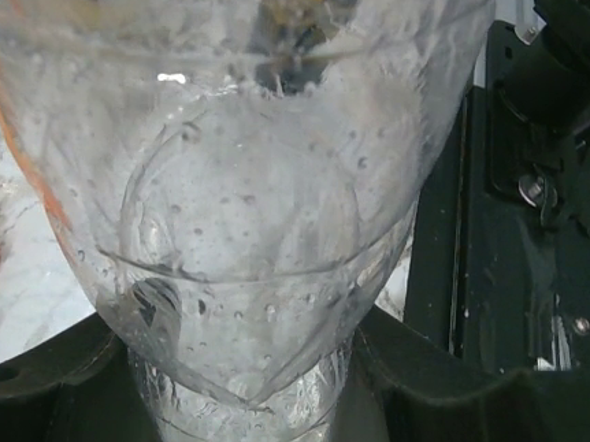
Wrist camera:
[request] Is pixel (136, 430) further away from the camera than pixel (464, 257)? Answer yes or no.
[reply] No
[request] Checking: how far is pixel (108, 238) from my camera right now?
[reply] Around 67mm
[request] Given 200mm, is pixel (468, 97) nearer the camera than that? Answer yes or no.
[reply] No
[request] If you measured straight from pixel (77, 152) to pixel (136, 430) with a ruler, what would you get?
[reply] Around 61mm
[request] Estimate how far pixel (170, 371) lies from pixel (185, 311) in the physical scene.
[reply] Around 16mm
